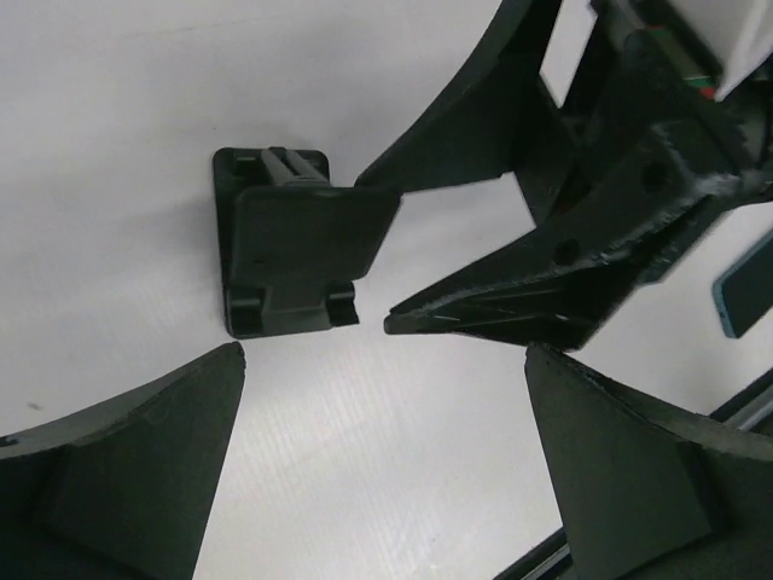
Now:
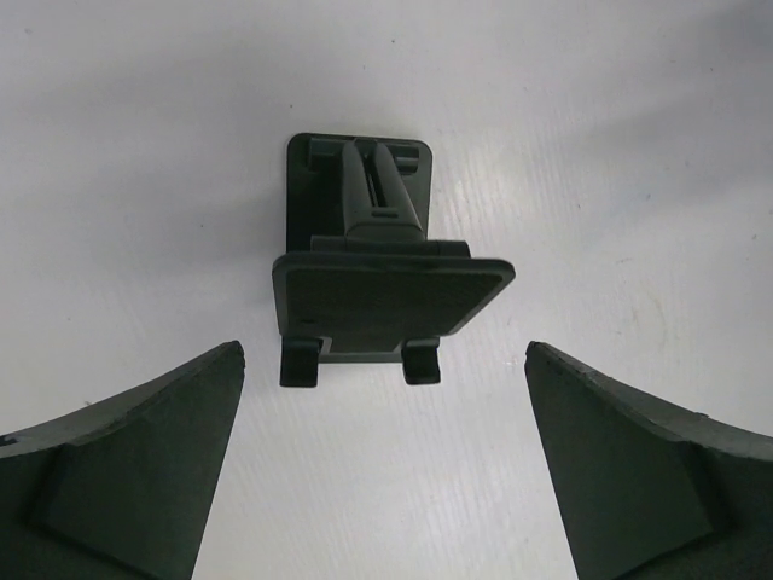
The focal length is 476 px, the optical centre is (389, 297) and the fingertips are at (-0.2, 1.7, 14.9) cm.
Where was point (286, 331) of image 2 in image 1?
[237, 278]
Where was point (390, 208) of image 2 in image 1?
[308, 176]
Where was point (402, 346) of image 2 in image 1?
[326, 299]
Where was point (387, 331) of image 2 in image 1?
[316, 273]
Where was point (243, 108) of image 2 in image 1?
[173, 129]
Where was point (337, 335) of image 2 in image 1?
[278, 281]
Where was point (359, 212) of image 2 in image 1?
[286, 178]
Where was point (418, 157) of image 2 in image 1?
[318, 159]
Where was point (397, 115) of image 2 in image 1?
[297, 135]
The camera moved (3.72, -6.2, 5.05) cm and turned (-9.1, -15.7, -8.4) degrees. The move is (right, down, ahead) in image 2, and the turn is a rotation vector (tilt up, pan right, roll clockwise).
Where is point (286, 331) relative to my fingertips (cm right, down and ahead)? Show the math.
Match in image 1: (237, 278)
Lens distortion: small
Corrected for the turn = (237, 278) rotated by (9.1, 15.7, 8.4) degrees = (380, 191)
Disparity in y = 191 - 331 = -140 px
Pixels from centre = 191 - 297 = -106 px
Depth = (focal length * move down - pixels from centre * move ahead) / disparity = (476 * (-6.2) - (-106) * 5.05) / (-140) = (-2951.2 - (-535.3)) / (-140) = -2415.9 / (-140) = 17.3 cm
Right of the camera = (x - centre x) * depth / focal length = (286 - 389) * 17.3 / 476 = -3.7 cm
Down from the camera = (y - centre y) * depth / focal length = (331 - 297) * 17.3 / 476 = 1.2 cm
From the fingertips = (right, down, depth) - fingertips = (-3.7, 1.2, 17.3) - (-0.2, 1.7, 14.9) = (-3.5, -0.5, 2.4) cm
Between the fingers? no
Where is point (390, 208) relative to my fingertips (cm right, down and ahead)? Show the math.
Match in image 1: (308, 176)
Lens distortion: small
Corrected for the turn = (308, 176) rotated by (9.1, 15.7, 8.4) degrees = (464, 90)
Disparity in y = 90 - 208 = -118 px
Pixels from centre = 90 - 297 = -207 px
Depth = (focal length * move down - pixels from centre * move ahead) / disparity = (476 * (-6.2) - (-207) * 5.05) / (-118) = (-2951.2 - (-1045.35)) / (-118) = -1905.85 / (-118) = 16.2 cm
Right of the camera = (x - centre x) * depth / focal length = (390 - 389) * 16.2 / 476 = 0.0 cm
Down from the camera = (y - centre y) * depth / focal length = (208 - 297) * 16.2 / 476 = -3.0 cm
From the fingertips = (right, down, depth) - fingertips = (0.0, -3.0, 16.2) - (-0.2, 1.7, 14.9) = (0.2, -4.7, 1.3) cm
Between the fingers? no
